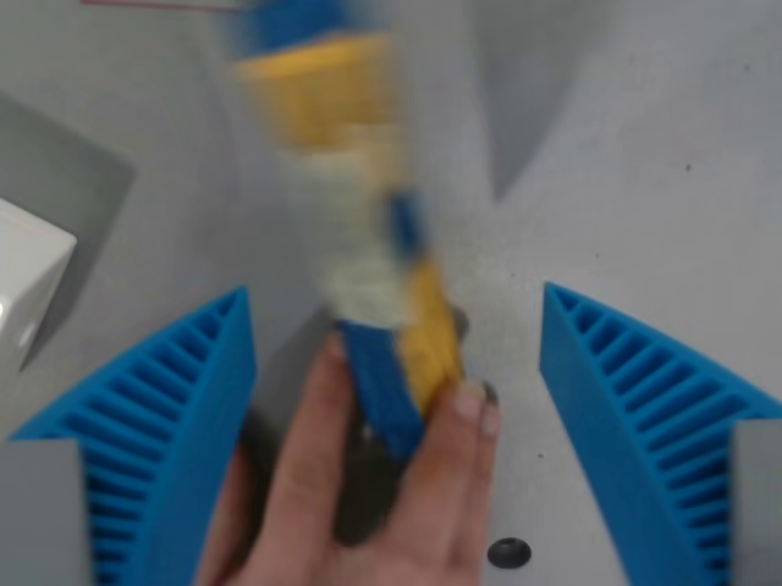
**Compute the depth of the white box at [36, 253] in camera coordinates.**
225 mm

